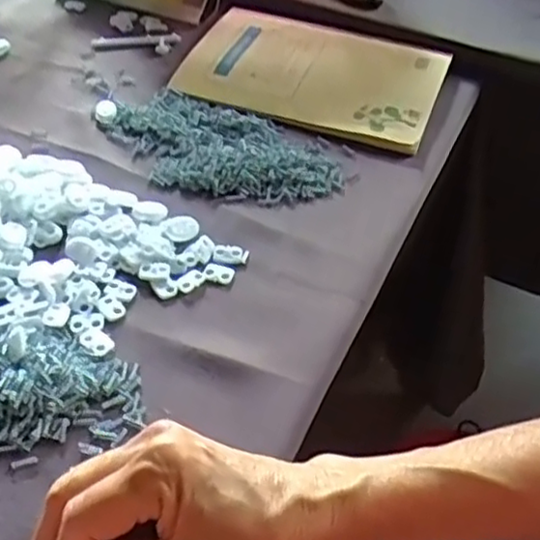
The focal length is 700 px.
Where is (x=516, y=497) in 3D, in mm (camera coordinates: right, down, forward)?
(107, 99, 295)

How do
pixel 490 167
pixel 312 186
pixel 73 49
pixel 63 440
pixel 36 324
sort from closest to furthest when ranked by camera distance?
1. pixel 63 440
2. pixel 36 324
3. pixel 312 186
4. pixel 73 49
5. pixel 490 167

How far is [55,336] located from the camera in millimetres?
388

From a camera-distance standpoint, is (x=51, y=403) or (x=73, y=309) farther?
(x=73, y=309)

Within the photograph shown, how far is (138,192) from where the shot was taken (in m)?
0.483

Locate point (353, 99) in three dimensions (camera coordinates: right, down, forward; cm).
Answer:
(6.7, -13.7, 56.6)

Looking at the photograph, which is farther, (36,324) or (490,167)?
(490,167)

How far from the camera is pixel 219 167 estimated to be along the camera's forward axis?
497mm

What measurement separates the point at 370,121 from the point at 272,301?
0.661 feet

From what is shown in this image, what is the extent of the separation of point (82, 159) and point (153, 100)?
9.0cm

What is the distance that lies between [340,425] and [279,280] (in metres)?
0.600

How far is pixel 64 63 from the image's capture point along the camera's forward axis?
612mm

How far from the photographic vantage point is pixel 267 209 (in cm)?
48.0

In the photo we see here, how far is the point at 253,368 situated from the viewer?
0.380 meters

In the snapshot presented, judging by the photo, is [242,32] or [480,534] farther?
[242,32]

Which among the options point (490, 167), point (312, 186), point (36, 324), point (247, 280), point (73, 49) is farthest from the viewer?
point (490, 167)

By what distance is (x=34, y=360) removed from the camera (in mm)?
366

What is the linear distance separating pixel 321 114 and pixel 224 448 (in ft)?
1.108

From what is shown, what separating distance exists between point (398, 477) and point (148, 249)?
0.219 m

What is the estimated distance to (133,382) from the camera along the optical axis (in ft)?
1.220

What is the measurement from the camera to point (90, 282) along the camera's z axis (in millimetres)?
418

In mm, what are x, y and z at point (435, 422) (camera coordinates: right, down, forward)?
(239, 221, 990)

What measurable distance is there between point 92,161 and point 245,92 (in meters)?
0.143
